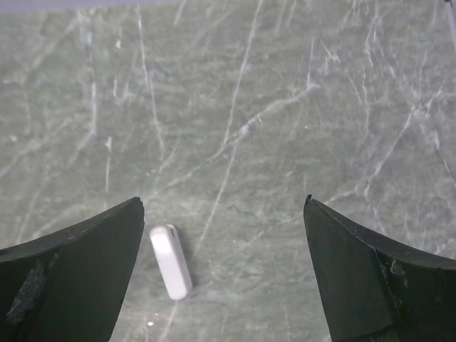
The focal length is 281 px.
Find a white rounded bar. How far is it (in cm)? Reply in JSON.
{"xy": [170, 260], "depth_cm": 38.5}
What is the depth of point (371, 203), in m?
0.43
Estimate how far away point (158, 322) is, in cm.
41.0
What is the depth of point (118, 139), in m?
0.48
